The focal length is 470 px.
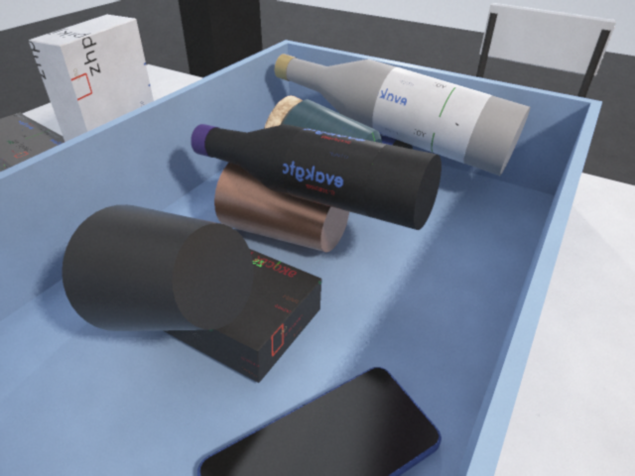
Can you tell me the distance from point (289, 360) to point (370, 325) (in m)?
0.078

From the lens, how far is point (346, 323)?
0.410m

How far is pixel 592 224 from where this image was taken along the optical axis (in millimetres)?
530

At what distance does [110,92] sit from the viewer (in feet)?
1.540

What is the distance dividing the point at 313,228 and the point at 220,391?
16.0 centimetres

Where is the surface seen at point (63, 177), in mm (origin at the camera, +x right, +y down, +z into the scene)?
(-223, -54, 415)

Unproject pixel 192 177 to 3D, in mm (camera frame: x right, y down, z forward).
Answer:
(-149, -73, 564)

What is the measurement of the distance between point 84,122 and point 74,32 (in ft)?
0.266

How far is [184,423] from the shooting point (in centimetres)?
33.6

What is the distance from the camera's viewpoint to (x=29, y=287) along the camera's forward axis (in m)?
0.421

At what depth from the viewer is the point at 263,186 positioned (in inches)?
17.59

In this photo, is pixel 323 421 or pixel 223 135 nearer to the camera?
pixel 323 421

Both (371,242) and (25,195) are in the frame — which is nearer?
(25,195)

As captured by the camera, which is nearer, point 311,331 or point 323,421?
point 323,421

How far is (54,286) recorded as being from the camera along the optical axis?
0.442 metres

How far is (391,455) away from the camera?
1.023ft

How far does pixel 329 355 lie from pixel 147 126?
293 mm
